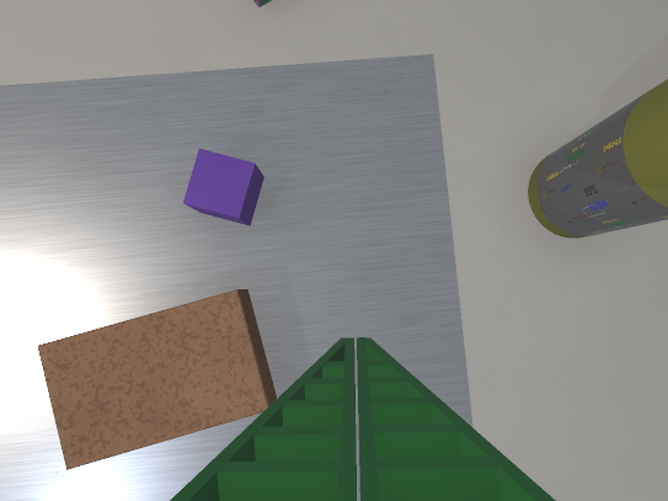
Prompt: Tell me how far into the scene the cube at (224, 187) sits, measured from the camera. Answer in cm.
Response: 29.1 centimetres

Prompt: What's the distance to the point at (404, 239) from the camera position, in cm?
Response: 32.3 centimetres

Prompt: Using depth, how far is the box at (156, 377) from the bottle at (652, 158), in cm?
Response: 28.7 centimetres

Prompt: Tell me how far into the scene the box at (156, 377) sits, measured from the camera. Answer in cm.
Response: 28.4 centimetres

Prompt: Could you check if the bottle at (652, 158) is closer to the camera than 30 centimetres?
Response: yes

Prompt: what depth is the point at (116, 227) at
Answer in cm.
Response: 32.6 centimetres

